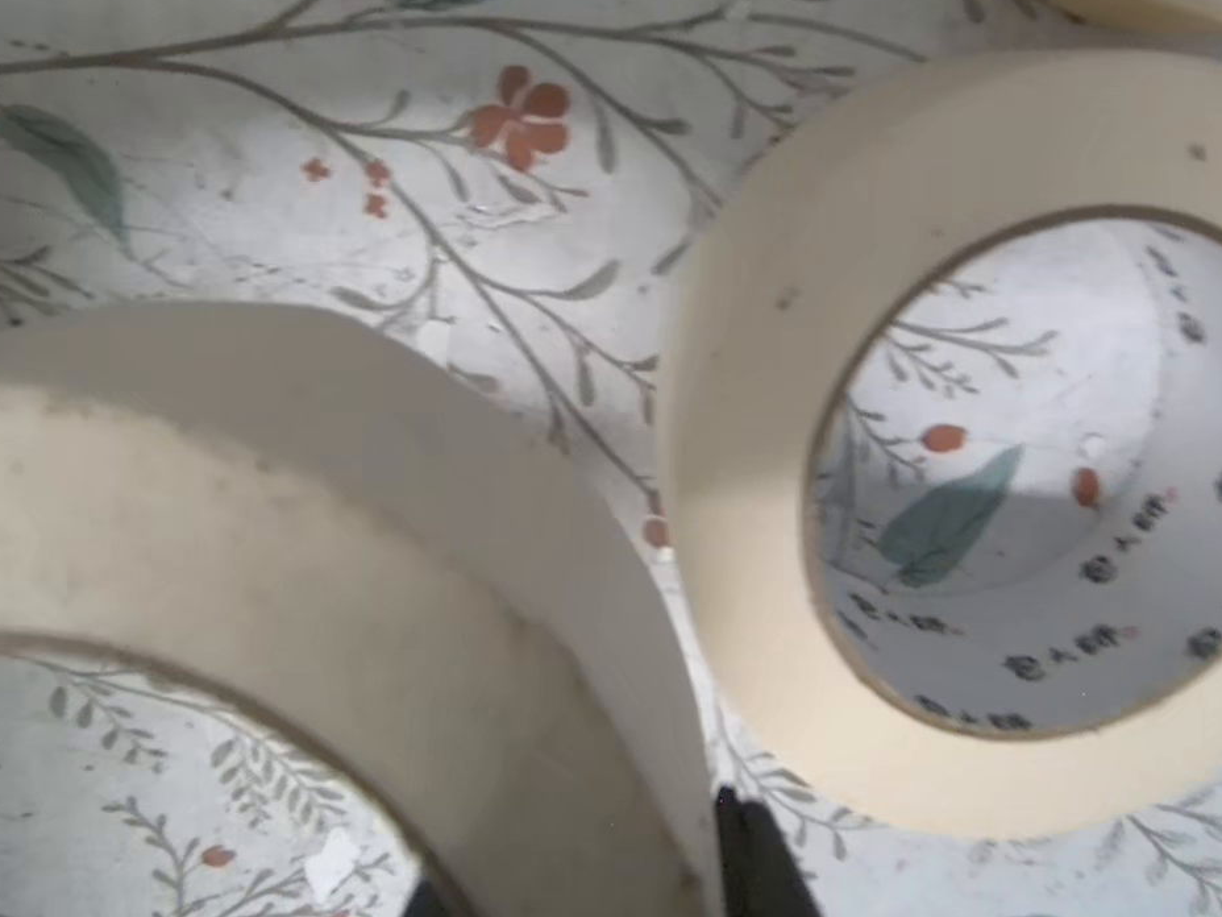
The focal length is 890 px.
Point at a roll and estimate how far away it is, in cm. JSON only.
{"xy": [1047, 527], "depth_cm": 17.6}
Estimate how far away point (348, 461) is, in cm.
6.6
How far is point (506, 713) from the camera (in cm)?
6.5
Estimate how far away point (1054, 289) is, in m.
0.16
